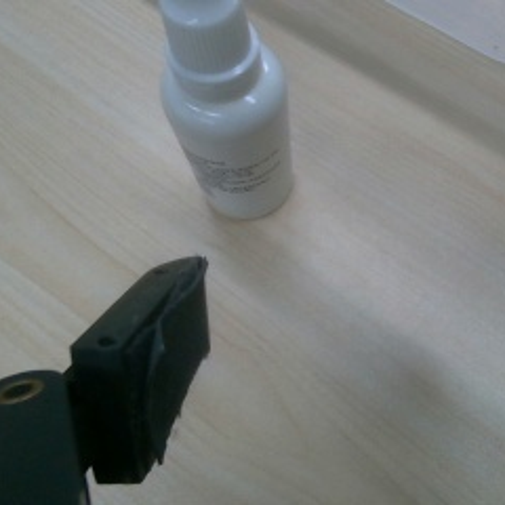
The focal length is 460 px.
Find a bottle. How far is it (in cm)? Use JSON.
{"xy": [228, 116], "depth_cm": 10.4}
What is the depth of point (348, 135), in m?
0.16
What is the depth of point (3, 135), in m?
0.16
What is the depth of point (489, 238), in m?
0.15
